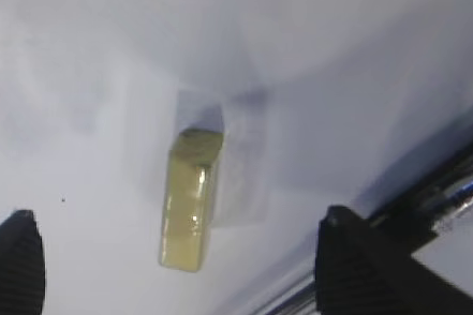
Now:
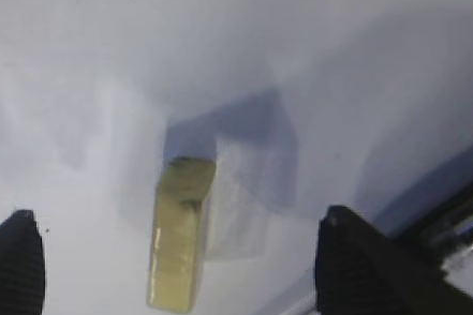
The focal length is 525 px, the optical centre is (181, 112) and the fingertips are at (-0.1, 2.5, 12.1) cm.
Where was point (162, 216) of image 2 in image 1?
[174, 181]
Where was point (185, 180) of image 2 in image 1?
[195, 148]
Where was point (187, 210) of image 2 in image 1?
[197, 174]
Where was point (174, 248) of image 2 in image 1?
[185, 209]
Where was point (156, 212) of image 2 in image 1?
[168, 176]
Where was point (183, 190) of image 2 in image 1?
[194, 156]
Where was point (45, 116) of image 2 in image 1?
[62, 89]
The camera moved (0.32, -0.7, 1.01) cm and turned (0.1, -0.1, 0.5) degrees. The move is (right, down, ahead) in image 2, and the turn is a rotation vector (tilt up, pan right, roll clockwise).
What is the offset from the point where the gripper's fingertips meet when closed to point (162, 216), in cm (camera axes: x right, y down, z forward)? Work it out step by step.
Same point in image 1: (174, 181)
Lens distortion: small
Corrected for the turn = (174, 181) rotated by (-0.1, 0.1, -0.5) degrees = (176, 182)
Shift in y = 182 - 216 = -34 px
Pixels from centre = 182 - 112 = 70 px
Depth = (focal length · move down - pixels from centre · move ahead) / shift = (525 · (-0.7) - 70 · 1.01) / (-34) = (-367.5 - 70.7) / (-34) = -438.2 / (-34) = 12.9 cm
Right of the camera = (x - centre x) · depth / focal length = (162 - 181) · 12.9 / 525 = -0.5 cm
Down from the camera = (y - centre y) · depth / focal length = (216 - 112) · 12.9 / 525 = 2.6 cm
From the fingertips = (right, down, depth) - fingertips = (-0.5, 2.6, 12.9) - (-0.1, 2.5, 12.1) = (-0.4, 0.1, 0.8) cm
Would closing now pinch that exact spot? maybe
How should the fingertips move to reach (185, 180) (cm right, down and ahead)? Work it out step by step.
Same point in image 1: (195, 148)
Lens distortion: small
Corrected for the turn = (195, 148) rotated by (-0.1, 0.1, -0.5) degrees = (196, 149)
Shift in y = 149 - 180 = -31 px
Pixels from centre = 149 - 112 = 37 px
Depth = (focal length · move down - pixels from centre · move ahead) / shift = (525 · (-0.7) - 37 · 1.01) / (-31) = (-367.5 - 37.37) / (-31) = -404.87 / (-31) = 13.1 cm
Right of the camera = (x - centre x) · depth / focal length = (185 - 181) · 13.1 / 525 = 0.1 cm
Down from the camera = (y - centre y) · depth / focal length = (180 - 112) · 13.1 / 525 = 1.7 cm
From the fingertips = (right, down, depth) - fingertips = (0.1, 1.7, 13.1) - (-0.1, 2.5, 12.1) = (0.2, -0.8, 1.0) cm
Would closing now pinch that exact spot? maybe
